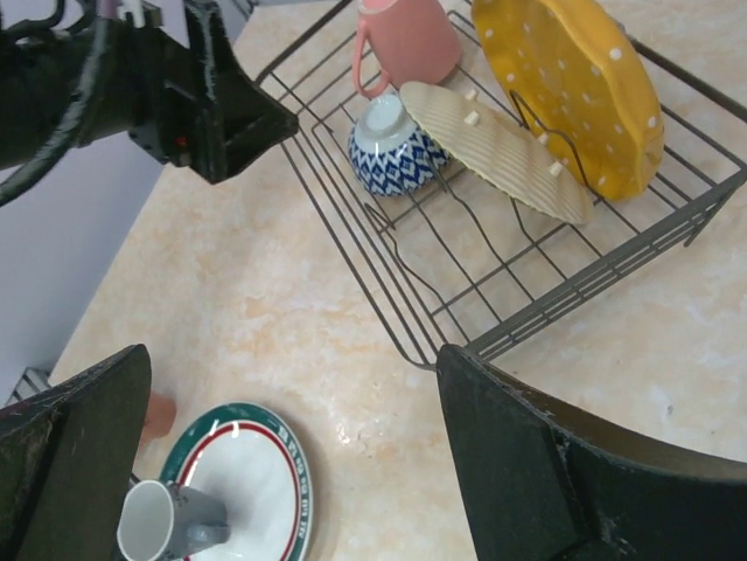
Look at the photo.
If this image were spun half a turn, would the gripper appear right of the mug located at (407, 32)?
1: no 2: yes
2
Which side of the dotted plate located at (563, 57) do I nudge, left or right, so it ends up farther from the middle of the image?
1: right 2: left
2
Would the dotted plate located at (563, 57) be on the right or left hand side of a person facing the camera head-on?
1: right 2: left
2
